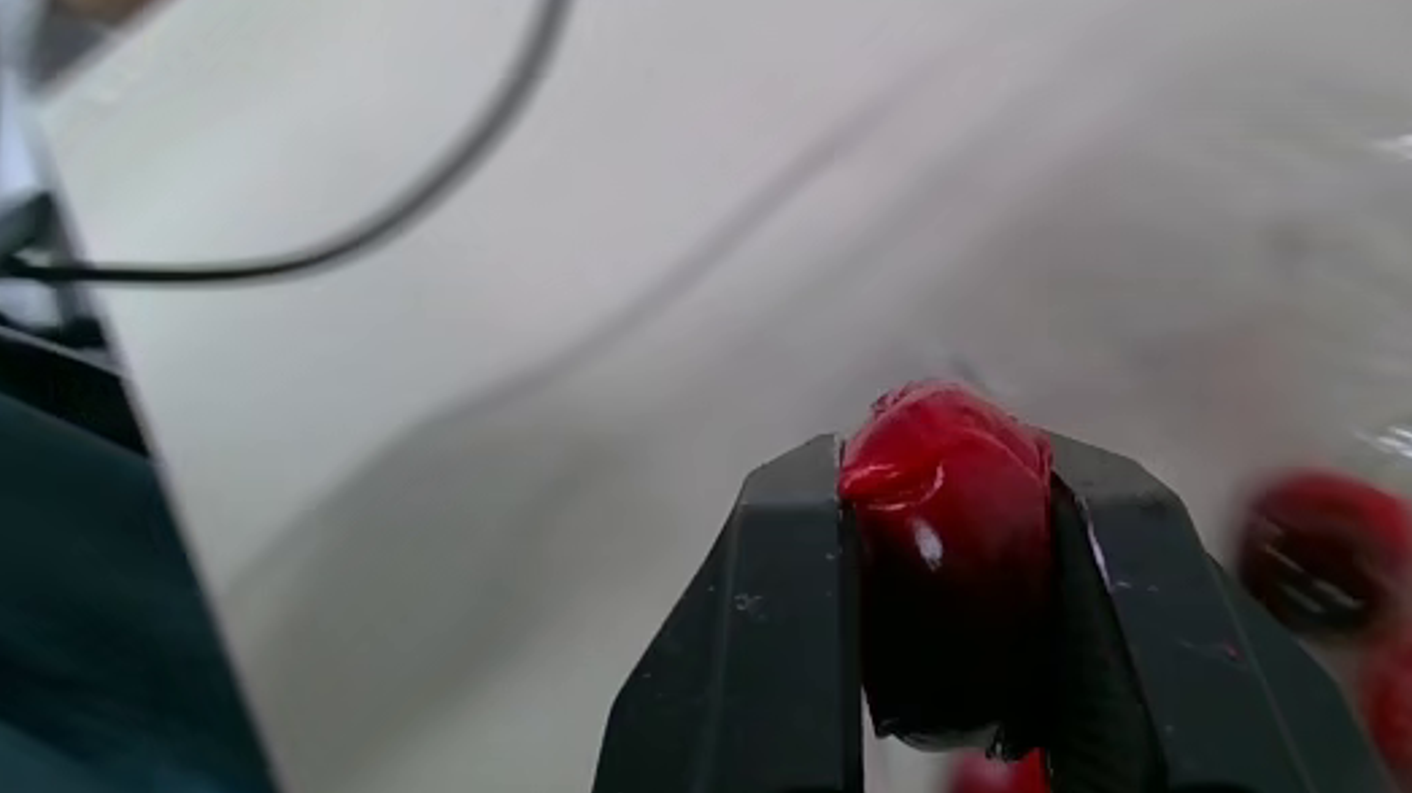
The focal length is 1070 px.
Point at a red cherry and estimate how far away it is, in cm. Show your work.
Location: (948, 503)
Endpoints: (944, 384), (944, 748)
Span in pixels = 748 - 384 = 364 px
Actual span: about 2.8 cm
Distance = focal length * actual span / span in pixels = 1070 * 2.8 / 364 = 8.2 cm
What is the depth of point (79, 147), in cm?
52.5
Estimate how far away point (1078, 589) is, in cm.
7.3
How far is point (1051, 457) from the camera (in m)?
0.084
